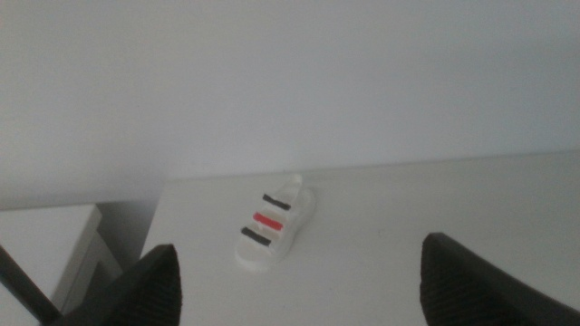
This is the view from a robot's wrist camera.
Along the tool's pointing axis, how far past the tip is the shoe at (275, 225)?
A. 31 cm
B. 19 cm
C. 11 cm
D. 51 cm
A
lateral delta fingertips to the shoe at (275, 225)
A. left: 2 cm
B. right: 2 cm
A
